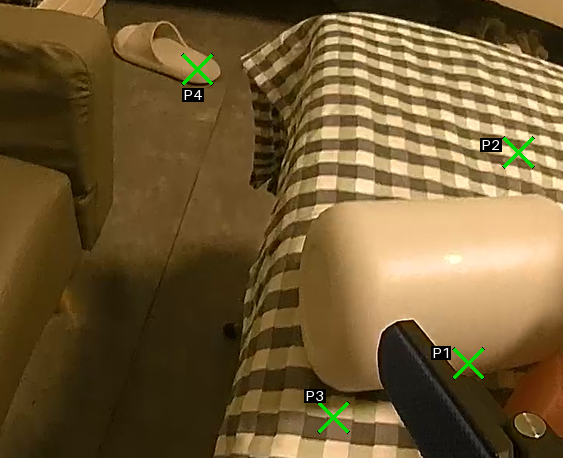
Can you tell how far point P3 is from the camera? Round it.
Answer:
Depth: 18 centimetres.
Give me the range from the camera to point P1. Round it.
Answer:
Point P1 sits about 16 centimetres away.
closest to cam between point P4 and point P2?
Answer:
Looks like point P2.
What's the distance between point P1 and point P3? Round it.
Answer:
It comes to 6 centimetres.
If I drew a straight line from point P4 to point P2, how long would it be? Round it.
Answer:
Around 86 centimetres, point to point.
